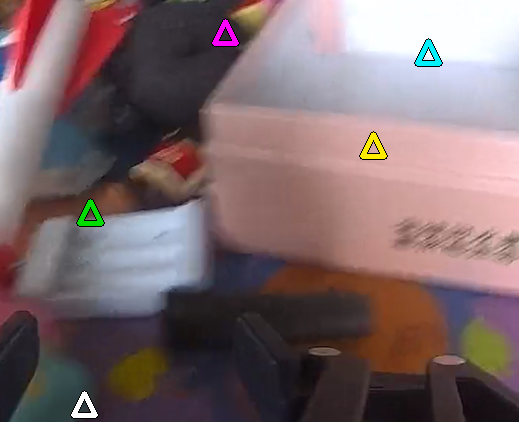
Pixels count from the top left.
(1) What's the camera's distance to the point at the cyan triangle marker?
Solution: approximately 351 millimeters
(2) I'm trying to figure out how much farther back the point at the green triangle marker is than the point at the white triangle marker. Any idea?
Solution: approximately 89 millimeters
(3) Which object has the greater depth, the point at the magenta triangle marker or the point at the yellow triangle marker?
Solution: the point at the magenta triangle marker
